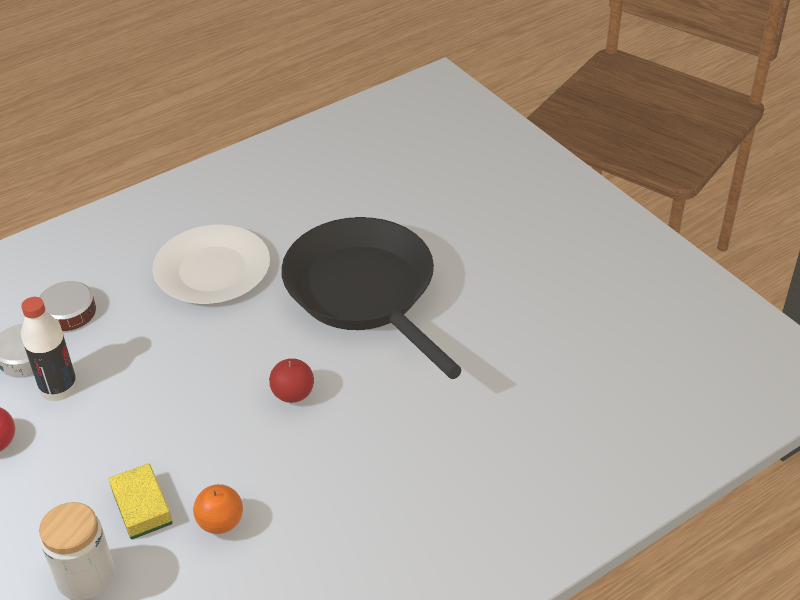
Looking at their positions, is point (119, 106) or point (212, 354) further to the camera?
point (119, 106)

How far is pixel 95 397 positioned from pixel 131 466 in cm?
14.8

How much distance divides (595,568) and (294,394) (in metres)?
0.49

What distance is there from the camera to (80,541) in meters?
1.48

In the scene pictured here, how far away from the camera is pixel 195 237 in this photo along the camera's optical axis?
2036mm

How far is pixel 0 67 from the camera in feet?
12.63

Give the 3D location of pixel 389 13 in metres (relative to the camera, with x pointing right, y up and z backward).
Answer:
(-0.035, 0.943, -4.038)

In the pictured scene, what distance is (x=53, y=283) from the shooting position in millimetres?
1980

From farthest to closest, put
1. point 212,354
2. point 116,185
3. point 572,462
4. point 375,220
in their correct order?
1. point 116,185
2. point 375,220
3. point 212,354
4. point 572,462

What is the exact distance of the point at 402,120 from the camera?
2280 mm

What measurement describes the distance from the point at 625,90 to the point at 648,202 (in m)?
0.50

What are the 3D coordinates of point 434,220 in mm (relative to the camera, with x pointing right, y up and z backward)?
(58, 134, -2075)

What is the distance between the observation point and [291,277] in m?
1.94

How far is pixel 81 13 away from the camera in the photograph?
4072 millimetres

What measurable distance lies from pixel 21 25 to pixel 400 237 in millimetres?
2506

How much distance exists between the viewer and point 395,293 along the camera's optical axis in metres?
1.94

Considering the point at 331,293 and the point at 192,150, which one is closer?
the point at 331,293

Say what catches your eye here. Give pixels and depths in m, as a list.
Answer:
- pan [363,278]: 1.970 m
- sponge [140,501]: 1.629 m
